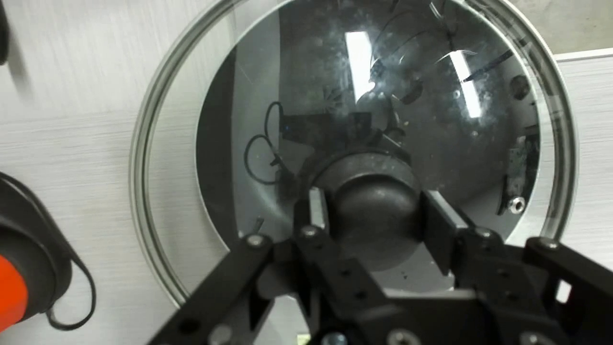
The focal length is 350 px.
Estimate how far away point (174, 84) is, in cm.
35.7
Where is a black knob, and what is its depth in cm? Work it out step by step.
Pixel: (375, 206)
Edges: (357, 153), (394, 266)
Apparent size = √((394 - 357)² + (266 - 153)²) = 119 px
Actual size ≈ 5.6 cm
Distance = focal length × actual size / apparent size = 350 × 5.6 / 119 = 16.5 cm
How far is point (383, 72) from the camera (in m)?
0.20
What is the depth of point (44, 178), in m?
0.40
